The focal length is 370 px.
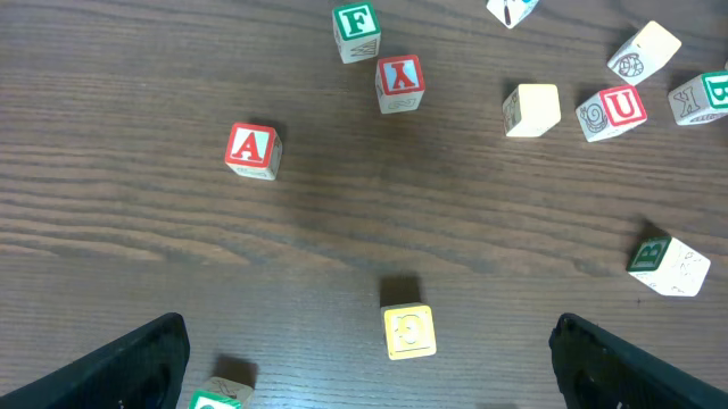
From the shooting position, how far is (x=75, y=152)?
0.273 metres

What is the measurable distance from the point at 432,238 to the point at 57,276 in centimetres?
26.7

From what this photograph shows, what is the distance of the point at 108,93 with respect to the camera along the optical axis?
284 mm

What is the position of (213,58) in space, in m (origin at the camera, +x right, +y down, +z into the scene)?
(-0.123, -0.117, 0.294)

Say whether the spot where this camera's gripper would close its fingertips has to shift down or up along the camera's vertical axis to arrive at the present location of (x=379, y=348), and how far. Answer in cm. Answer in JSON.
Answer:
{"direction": "down", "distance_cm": 6.6}

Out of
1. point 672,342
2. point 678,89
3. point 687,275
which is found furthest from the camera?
point 678,89

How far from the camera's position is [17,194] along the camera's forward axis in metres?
0.265

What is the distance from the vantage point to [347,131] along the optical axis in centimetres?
28.7

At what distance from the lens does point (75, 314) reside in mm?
251

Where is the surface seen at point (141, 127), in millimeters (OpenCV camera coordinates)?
(-172, -59, 280)

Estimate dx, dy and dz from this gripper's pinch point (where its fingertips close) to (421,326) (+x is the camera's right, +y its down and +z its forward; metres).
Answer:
(0.035, 0.043, 0.137)

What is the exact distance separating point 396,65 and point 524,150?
0.121m

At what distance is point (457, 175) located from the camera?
28.5 cm

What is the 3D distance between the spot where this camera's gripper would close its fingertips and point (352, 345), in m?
0.174

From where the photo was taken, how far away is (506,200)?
283mm

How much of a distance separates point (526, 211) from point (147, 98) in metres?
0.305

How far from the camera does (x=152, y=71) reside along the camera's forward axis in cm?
28.9

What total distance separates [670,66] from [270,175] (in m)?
0.349

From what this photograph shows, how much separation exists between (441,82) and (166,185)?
0.228 meters

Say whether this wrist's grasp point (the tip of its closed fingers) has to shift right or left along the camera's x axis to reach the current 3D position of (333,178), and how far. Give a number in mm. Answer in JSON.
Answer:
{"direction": "left", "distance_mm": 24}

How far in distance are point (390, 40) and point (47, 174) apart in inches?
11.10

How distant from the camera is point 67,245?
26.0 centimetres

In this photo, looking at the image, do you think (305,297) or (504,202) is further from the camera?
(504,202)

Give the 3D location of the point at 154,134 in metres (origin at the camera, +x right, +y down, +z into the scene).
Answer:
(-0.162, -0.053, 0.279)

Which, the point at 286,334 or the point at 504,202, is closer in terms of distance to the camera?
the point at 286,334

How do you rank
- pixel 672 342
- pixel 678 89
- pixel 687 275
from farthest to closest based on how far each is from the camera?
pixel 678 89
pixel 672 342
pixel 687 275
